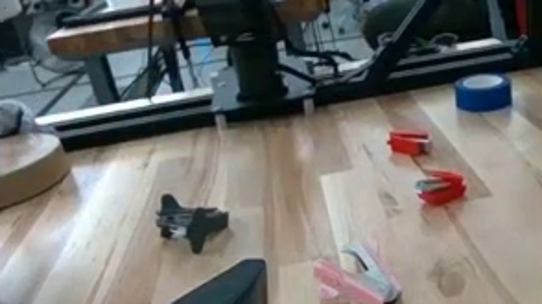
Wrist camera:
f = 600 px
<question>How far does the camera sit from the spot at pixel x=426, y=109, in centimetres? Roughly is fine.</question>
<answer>Roughly 68 cm.</answer>
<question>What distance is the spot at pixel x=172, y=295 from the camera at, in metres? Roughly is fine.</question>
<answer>0.43 m from the camera.</answer>
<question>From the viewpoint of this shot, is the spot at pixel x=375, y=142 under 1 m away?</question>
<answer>yes</answer>
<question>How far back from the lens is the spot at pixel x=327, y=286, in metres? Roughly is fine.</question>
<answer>Around 0.40 m.</answer>
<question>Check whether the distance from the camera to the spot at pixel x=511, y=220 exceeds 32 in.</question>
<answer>no</answer>
